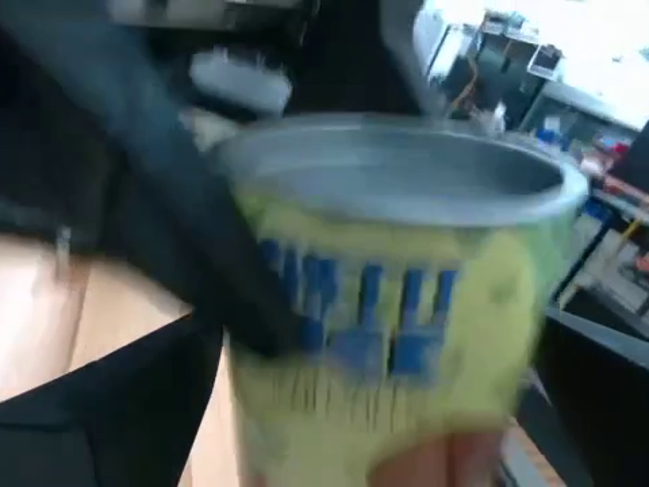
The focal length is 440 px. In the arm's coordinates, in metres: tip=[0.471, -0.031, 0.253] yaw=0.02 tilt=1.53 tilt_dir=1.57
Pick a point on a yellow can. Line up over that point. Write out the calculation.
Yellow can: pixel (383, 283)
Where the gripper would land: (382, 321)
Error right in the picture ≈ -0.016 m
Error up in the picture ≈ -0.038 m (as if seen from straight overhead; perspective puts the point's pixel above the landing spot)
Picture right, in the arm's axes = (cos(yaw), sin(yaw)) = (cos(0.02), sin(0.02)) = (1.000, 0.020)
Picture up, in the arm's axes = (-sin(yaw), cos(yaw)) = (-0.020, 1.000)
Move = error right × picture right + error up × picture up = -0.016 × (1.000, 0.020) + (-0.038) × (-0.020, 1.000) = (-0.015, -0.038) m
New position = tip + move = (0.471, -0.031) + (-0.015, -0.038) = (0.456, -0.069) m
Length of the move = √((-0.015)² + (-0.038)²) = 0.041 m
Already lined up (within 0.02 m)? 0.041 ≥ 0.02, so no
